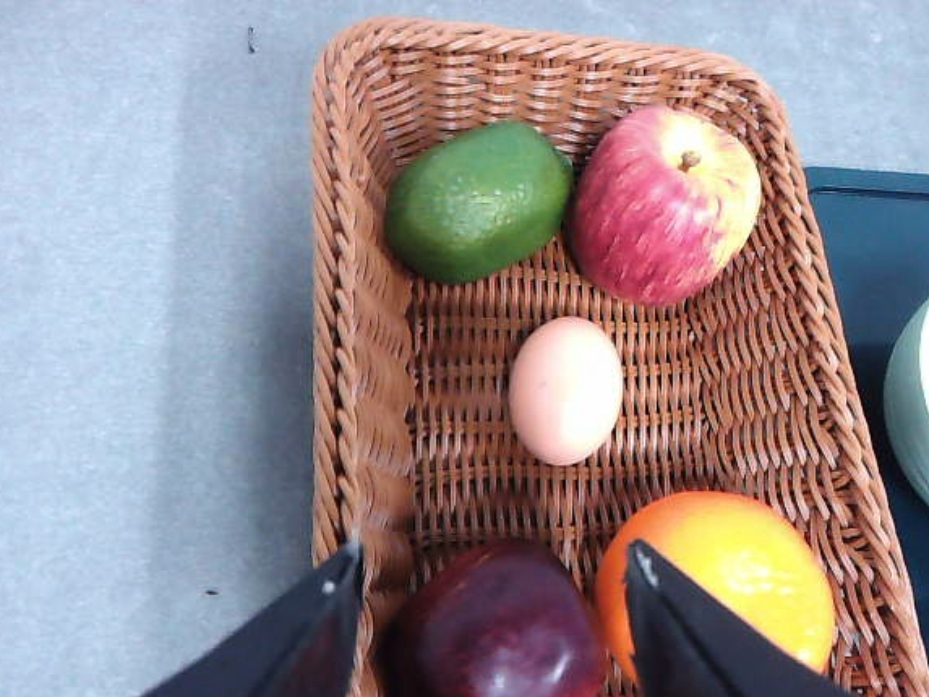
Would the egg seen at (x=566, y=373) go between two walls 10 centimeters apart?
yes
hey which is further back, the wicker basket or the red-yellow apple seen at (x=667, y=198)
the wicker basket
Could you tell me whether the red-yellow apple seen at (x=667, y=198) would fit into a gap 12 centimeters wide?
yes
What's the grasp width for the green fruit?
5.2 centimeters
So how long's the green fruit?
7.8 centimeters
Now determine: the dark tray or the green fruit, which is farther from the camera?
the dark tray
